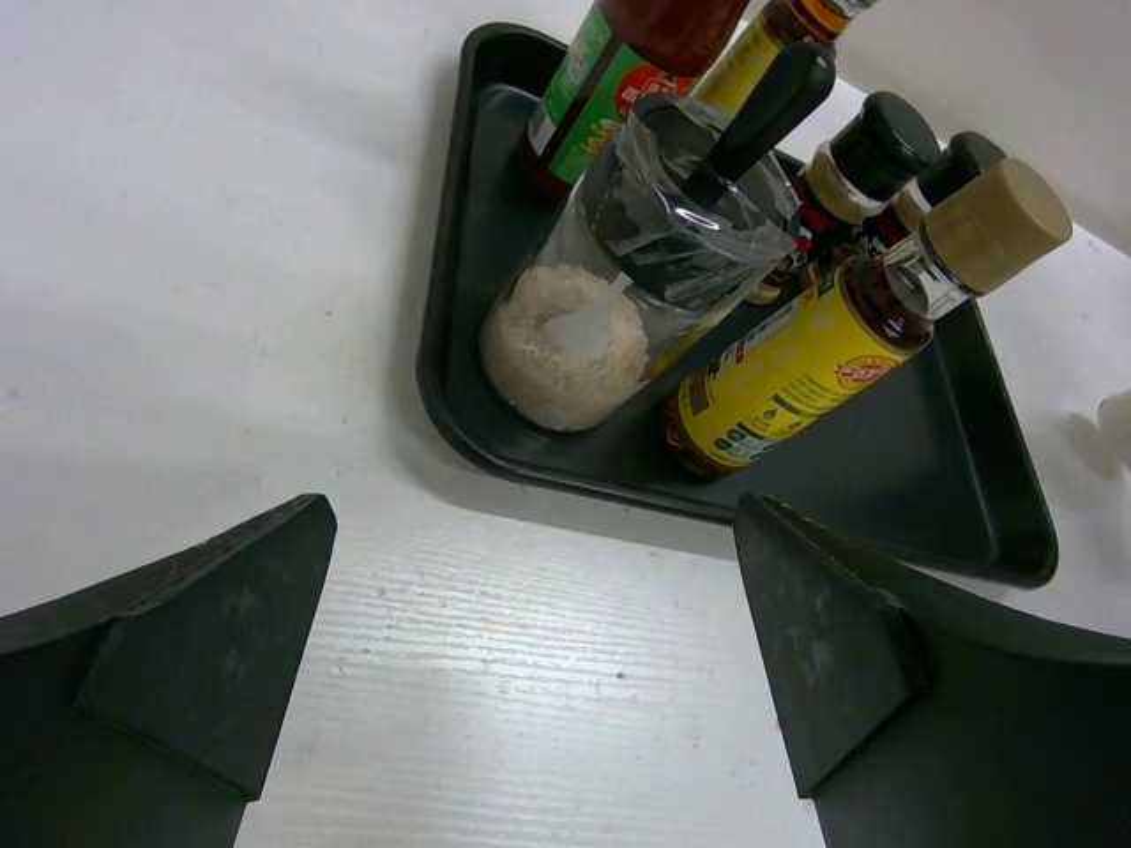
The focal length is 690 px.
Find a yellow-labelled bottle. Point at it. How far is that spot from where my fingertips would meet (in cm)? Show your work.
Where the fingertips would meet: pixel (530, 510), depth ≈ 14.9 cm
Yellow-labelled bottle: pixel (866, 318), depth ≈ 20.9 cm
Ahead = object depth - fingertip depth = 20.9 - 14.9 = 6.0 cm
Right of the fingertips ≈ 10.0 cm
Down from the fingertips ≈ -5.2 cm
Distance = sqrt(ahead^2 + right^2 + down^2) = sqrt(6.0^2 + 10.0^2 + (-5.2)^2) = 12.8 cm
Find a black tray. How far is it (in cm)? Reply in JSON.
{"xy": [916, 469], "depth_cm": 36.4}
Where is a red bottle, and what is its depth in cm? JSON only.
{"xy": [638, 48], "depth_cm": 25.4}
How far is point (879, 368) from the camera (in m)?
0.22
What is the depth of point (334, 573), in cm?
20.8
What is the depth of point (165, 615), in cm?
8.8
